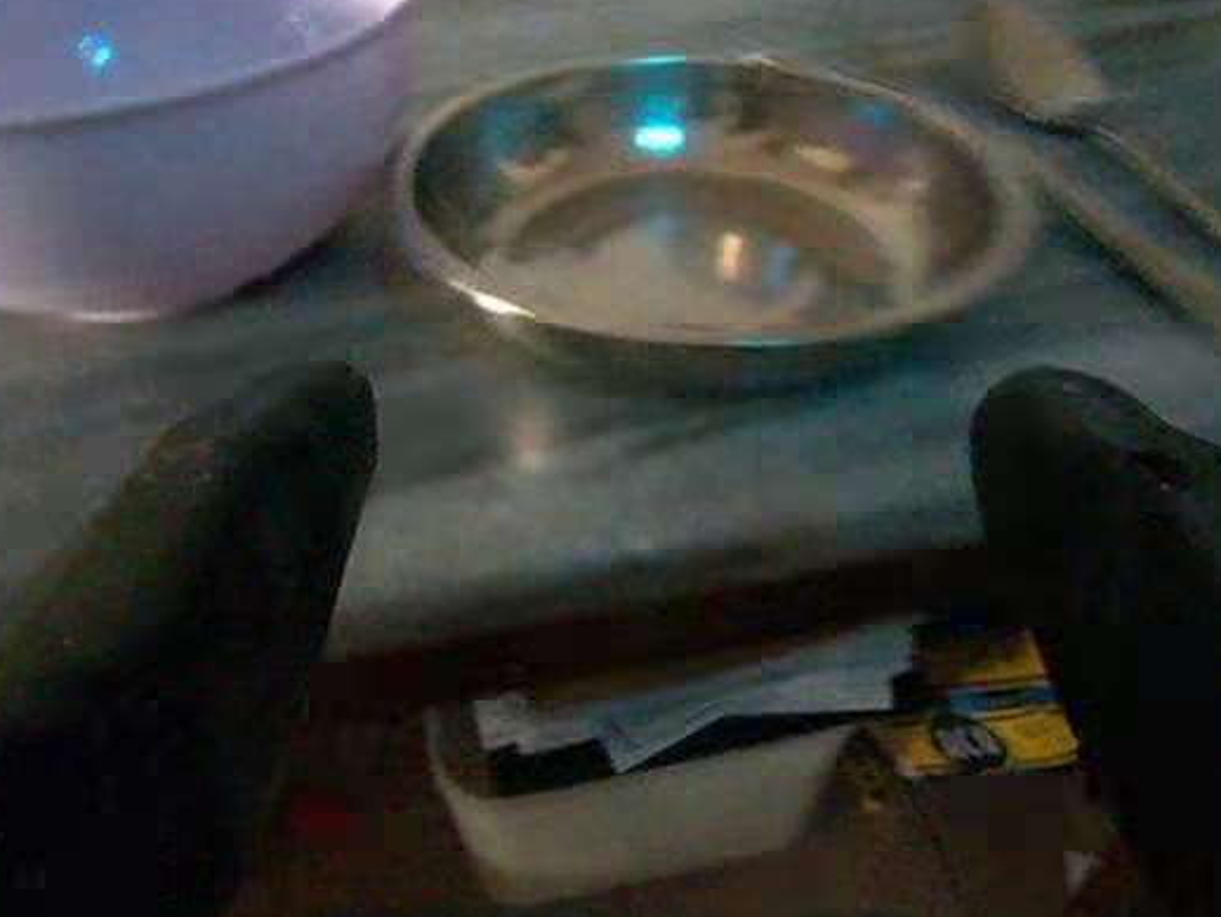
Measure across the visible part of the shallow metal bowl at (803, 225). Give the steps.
Actual size ≈ 13.4 cm
Edge pixels: (401, 215), (1030, 232)
Apparent size = √((1030 − 401)² + (232 − 215)²) = 629 px
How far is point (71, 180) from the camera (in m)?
0.17
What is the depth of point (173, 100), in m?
0.16
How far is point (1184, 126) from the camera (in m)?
0.31
